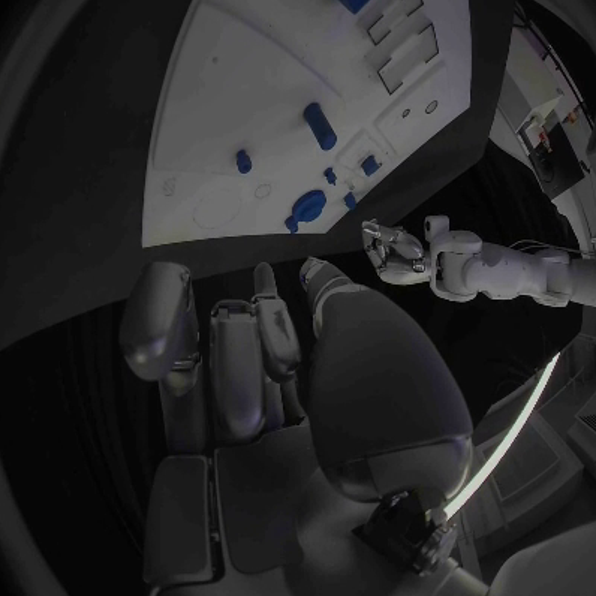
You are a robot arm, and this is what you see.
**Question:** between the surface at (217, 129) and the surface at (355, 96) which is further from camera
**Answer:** The surface at (355, 96)

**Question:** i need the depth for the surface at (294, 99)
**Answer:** Roughly 13.9 cm

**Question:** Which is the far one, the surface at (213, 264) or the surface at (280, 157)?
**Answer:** The surface at (213, 264)

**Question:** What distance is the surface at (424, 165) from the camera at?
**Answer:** Roughly 37.2 cm

